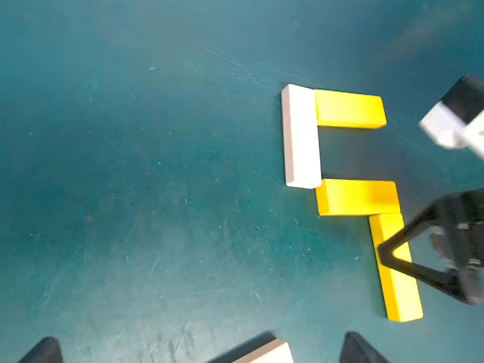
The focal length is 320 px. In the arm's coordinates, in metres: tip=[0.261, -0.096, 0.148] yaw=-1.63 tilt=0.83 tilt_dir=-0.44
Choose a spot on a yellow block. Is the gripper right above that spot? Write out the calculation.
Yellow block: pixel (345, 110)
Going straight down, the gripper lands at: (125, 280)
Offset right in the picture ≈ 0.192 m
Offset up in the picture ≈ 0.136 m
Picture right, in the arm's axes = (cos(yaw), sin(yaw)) = (cos(-1.63), sin(-1.63)) = (-0.059, -0.998)
Picture up, in the arm's axes = (-sin(yaw), cos(yaw)) = (0.998, -0.059)
Move = offset right × picture right + offset up × picture up = 0.192 × (-0.059, -0.998) + 0.136 × (0.998, -0.059) = (0.124, -0.200) m
Goal = tip + move = (0.261, -0.096) + (0.124, -0.200) = (0.385, -0.296) m
Distance to move = √(0.124² + (-0.200)²) = 0.235 m
Lined up (within 0.02 m)? 0.235 ≥ 0.02, so no
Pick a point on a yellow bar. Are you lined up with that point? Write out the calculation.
Yellow bar: pixel (348, 197)
Going straight down, the gripper lands at: (125, 280)
Offset right in the picture ≈ 0.187 m
Offset up in the picture ≈ 0.058 m
Picture right, in the arm's axes = (cos(yaw), sin(yaw)) = (cos(-1.63), sin(-1.63)) = (-0.059, -0.998)
Picture up, in the arm's axes = (-sin(yaw), cos(yaw)) = (0.998, -0.059)
Move = offset right × picture right + offset up × picture up = 0.187 × (-0.059, -0.998) + 0.058 × (0.998, -0.059) = (0.047, -0.190) m
Goal = tip + move = (0.261, -0.096) + (0.047, -0.190) = (0.308, -0.286) m
Distance to move = √(0.047² + (-0.190)²) = 0.196 m
Lined up (within 0.02 m)? 0.196 ≥ 0.02, so no
